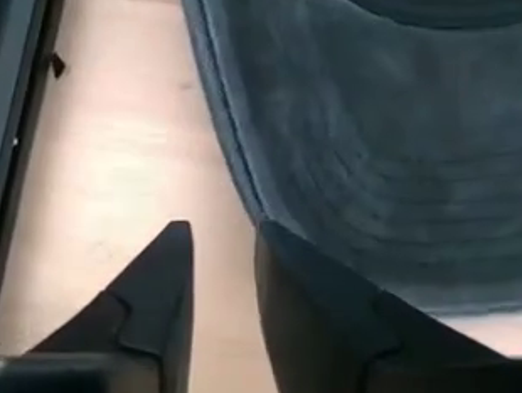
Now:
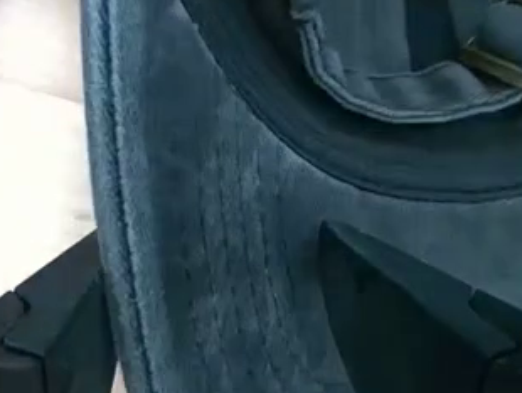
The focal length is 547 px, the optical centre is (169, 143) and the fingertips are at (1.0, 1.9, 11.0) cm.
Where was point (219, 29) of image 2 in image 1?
out of view
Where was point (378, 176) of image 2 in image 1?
[415, 12]
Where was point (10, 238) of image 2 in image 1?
[132, 108]
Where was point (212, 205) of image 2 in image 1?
[274, 24]
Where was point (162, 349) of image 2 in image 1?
[243, 115]
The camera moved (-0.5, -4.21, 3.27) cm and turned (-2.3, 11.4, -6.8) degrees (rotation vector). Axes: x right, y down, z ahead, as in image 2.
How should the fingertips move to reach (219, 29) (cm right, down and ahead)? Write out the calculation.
Same point in image 1: out of view, so can't triangulate
Depth by eye ≈ 10.4 cm
Right of the camera = (x - centre x) · depth / focal length = (219 - 169) · 10.4 / 547 = 1.0 cm
Down from the camera = (y - centre y) · depth / focal length = (29 - 143) · 10.4 / 547 = -2.2 cm
Offset = (right, down, depth) - fingertips = (1.0, -2.2, 10.4) - (1.0, 1.9, 11.0) = (0.0, -4.1, -0.6) cm
Between the fingers? no
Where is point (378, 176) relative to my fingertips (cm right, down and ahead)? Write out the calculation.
Same point in image 1: (415, 12)
Lens distortion: small
With the camera's turn undone = (415, 12) rotated by (2.3, -11.4, 6.8) degrees = (309, 20)
Parallax in y = 20 - 176 = -156 px
Pixels from centre = 20 - 143 = -123 px
Depth = (focal length · move down - pixels from centre · move ahead) / parallax = (547 · (-4.21) - (-123) · 3.27) / (-156) = (-2302.87 - (-402.21)) / (-156) = -1900.66 / (-156) = 12.2 cm
Right of the camera = (x - centre x) · depth / focal length = (378 - 169) · 12.2 / 547 = 4.7 cm
Down from the camera = (y - centre y) · depth / focal length = (176 - 143) · 12.2 / 547 = 0.7 cm
Offset = (right, down, depth) - fingertips = (4.7, 0.7, 12.2) - (1.0, 1.9, 11.0) = (3.7, -1.2, 1.2) cm
Between the fingers? no
